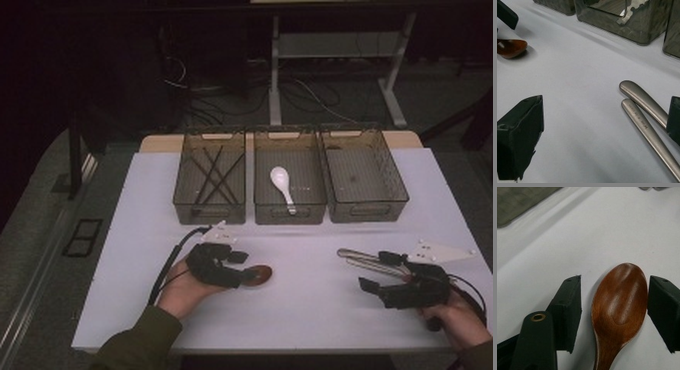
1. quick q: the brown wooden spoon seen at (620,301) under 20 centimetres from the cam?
yes
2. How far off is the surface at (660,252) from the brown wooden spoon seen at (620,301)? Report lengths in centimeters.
about 9.6 centimetres
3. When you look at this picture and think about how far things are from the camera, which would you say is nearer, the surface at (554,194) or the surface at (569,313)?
the surface at (569,313)
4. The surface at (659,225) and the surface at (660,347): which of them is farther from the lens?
the surface at (659,225)
